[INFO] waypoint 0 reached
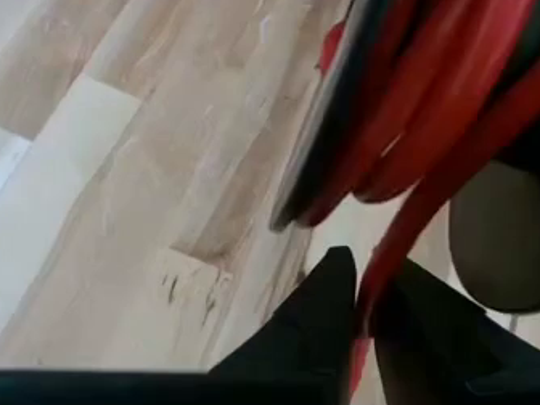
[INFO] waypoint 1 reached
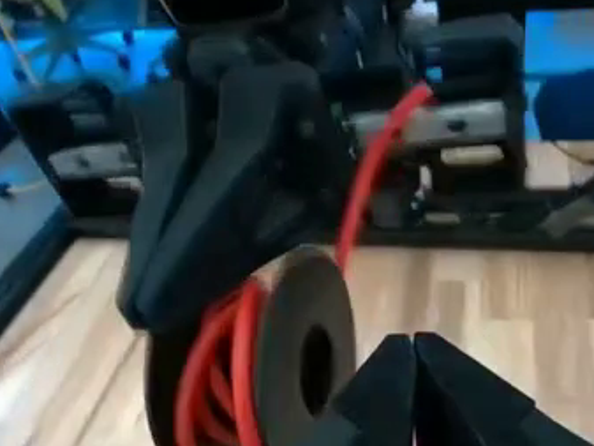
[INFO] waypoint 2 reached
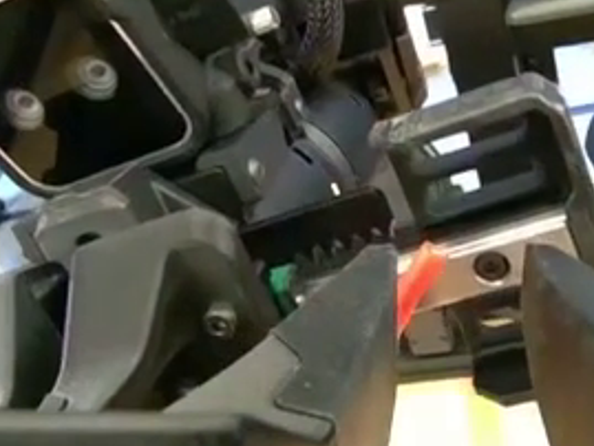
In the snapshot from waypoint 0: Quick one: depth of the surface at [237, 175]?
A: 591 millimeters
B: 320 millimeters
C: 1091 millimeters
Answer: B: 320 millimeters
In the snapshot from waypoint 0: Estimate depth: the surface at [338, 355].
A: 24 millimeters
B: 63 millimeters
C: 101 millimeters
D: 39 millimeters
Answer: B: 63 millimeters
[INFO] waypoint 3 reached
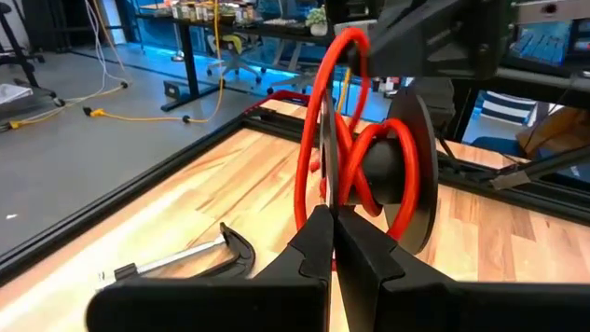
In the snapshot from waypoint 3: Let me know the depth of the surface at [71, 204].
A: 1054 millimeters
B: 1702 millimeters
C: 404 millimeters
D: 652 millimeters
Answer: B: 1702 millimeters
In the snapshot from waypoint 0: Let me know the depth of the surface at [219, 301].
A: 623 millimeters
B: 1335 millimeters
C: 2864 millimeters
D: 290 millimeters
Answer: D: 290 millimeters
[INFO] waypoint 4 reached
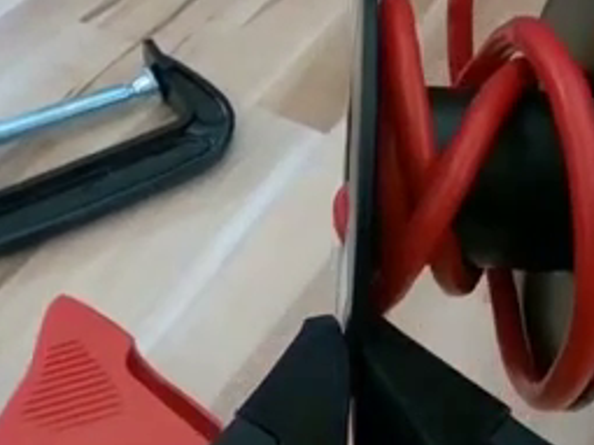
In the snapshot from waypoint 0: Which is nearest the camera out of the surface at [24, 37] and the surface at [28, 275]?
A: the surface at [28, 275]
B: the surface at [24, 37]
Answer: A: the surface at [28, 275]
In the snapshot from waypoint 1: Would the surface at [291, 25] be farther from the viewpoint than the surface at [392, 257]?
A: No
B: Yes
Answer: A: No
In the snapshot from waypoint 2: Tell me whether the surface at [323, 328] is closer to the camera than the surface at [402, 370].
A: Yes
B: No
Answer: A: Yes
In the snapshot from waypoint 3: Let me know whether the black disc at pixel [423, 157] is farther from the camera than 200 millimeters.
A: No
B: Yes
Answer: A: No
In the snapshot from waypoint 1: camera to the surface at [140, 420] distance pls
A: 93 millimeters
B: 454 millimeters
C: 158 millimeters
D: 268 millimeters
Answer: B: 454 millimeters
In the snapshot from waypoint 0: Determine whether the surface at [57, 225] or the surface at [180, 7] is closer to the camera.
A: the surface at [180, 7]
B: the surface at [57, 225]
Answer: B: the surface at [57, 225]
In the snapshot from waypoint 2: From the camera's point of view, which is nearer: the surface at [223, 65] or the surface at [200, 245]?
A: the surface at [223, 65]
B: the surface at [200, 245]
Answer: B: the surface at [200, 245]
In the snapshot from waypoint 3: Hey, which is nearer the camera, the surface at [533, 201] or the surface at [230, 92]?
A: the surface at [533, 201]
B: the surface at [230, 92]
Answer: A: the surface at [533, 201]
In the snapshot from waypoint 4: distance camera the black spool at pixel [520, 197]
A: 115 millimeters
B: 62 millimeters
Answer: A: 115 millimeters
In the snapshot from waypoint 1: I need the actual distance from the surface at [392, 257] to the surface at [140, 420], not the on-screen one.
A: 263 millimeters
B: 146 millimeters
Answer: A: 263 millimeters
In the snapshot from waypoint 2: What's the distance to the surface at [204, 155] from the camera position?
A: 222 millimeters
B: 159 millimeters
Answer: B: 159 millimeters
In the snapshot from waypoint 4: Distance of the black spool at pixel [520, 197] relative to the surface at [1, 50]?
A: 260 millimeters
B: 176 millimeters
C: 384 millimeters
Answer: C: 384 millimeters
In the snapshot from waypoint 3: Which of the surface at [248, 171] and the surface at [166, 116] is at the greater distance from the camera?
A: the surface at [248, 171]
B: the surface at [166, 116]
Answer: B: the surface at [166, 116]
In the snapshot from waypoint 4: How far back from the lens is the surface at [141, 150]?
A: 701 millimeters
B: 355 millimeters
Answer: B: 355 millimeters
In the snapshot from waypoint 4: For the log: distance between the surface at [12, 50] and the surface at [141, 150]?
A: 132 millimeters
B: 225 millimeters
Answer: A: 132 millimeters
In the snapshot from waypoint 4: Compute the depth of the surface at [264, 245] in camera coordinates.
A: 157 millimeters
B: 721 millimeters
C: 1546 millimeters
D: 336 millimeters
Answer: D: 336 millimeters
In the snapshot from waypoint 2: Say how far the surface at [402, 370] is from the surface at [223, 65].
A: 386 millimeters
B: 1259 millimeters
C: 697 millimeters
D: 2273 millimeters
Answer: A: 386 millimeters
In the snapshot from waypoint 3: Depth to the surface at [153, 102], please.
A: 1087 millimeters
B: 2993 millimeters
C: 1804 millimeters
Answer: B: 2993 millimeters
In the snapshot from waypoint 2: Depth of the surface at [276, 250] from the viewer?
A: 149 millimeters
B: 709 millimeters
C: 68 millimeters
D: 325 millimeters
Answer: A: 149 millimeters
